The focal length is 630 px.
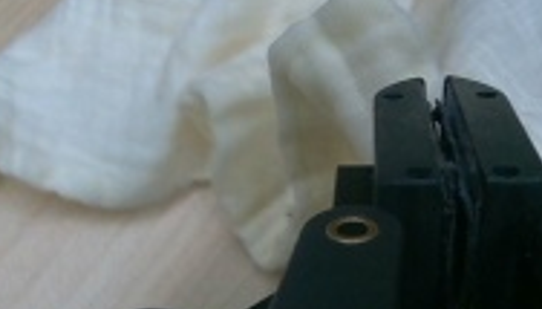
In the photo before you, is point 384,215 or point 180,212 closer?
point 384,215

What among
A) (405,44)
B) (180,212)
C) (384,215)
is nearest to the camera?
(384,215)

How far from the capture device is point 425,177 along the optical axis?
8.0cm

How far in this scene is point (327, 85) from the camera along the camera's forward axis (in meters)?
0.126

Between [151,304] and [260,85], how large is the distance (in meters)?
0.062

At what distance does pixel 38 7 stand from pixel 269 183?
97 millimetres

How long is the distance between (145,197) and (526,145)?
115 millimetres

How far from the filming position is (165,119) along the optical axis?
0.561ft

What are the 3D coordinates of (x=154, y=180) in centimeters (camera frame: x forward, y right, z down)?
(17.5, -3.0, 0.7)

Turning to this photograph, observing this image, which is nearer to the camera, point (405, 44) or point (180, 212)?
point (405, 44)

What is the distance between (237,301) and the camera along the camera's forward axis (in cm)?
16.4

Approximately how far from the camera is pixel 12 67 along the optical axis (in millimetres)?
183

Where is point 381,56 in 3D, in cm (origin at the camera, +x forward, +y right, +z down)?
(12.9, 2.3, -2.1)

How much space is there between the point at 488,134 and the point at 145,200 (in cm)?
11.0

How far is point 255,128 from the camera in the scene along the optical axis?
0.147 metres

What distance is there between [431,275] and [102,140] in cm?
11.9

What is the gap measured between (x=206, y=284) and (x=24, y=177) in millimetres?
55

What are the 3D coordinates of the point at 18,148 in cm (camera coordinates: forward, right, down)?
(17.6, -6.3, -0.2)

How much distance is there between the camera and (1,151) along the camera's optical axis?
0.576 feet

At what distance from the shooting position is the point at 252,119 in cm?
14.6

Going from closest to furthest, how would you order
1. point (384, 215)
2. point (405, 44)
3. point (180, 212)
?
point (384, 215), point (405, 44), point (180, 212)

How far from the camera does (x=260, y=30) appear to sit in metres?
0.163
